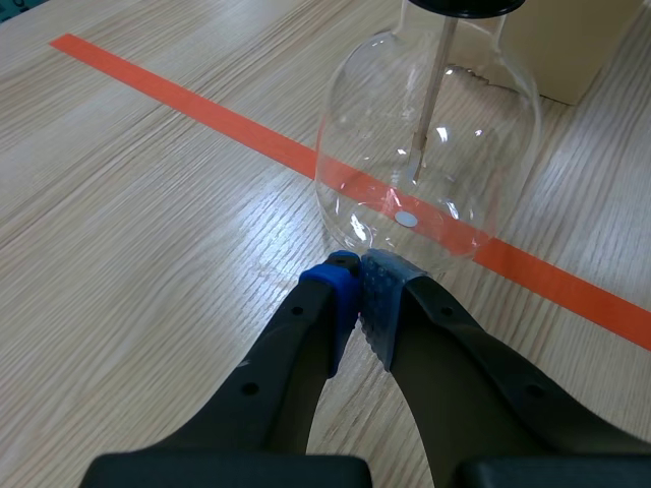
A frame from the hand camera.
Q1. Range to the point at (470, 270)?
A: 21.7 inches B: 13.0 inches C: 7.8 inches D: 4.7 inches
A1. C

Q2. camera to the point at (582, 70) distance pls
A: 9.8 inches B: 1.3 inches C: 2.5 inches D: 4.9 inches
A2. A

Q3. what is distance of the point at (87, 346) to the camera
A: 17.5 inches B: 11.1 inches C: 7.1 inches D: 27.4 inches
A3. C

